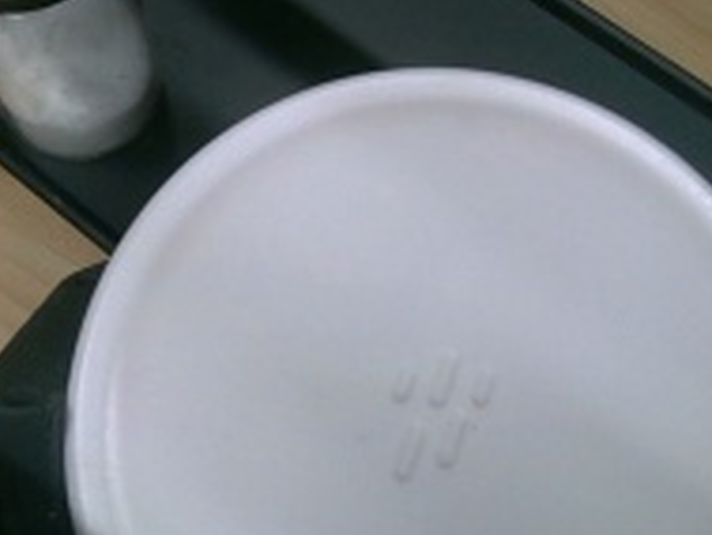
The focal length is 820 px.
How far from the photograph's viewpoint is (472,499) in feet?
0.187

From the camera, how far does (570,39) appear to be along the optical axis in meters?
0.332

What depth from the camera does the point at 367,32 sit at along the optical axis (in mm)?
325

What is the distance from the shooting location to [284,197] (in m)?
0.062

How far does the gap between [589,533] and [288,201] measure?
0.032 meters

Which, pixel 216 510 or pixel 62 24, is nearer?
pixel 216 510

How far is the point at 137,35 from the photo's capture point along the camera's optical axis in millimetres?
262

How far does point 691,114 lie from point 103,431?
1.033 ft

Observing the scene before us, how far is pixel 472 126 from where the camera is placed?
64 millimetres

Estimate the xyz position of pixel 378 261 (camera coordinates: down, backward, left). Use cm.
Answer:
(0.0, -6.2, -0.2)

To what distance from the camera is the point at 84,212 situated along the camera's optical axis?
0.286 m

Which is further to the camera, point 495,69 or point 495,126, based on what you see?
point 495,69

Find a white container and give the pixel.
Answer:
(450, 397)

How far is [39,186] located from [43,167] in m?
0.011

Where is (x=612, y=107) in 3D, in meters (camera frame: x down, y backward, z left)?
(-0.063, -0.324, -0.100)

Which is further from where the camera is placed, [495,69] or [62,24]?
[495,69]

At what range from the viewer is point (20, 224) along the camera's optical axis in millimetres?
299

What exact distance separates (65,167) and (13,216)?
2.9 centimetres
